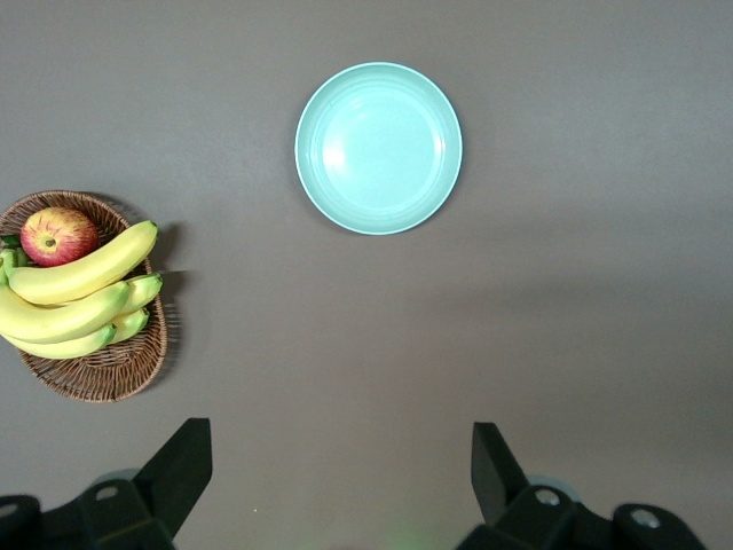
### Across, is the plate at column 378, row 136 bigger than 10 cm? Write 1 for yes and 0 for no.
1

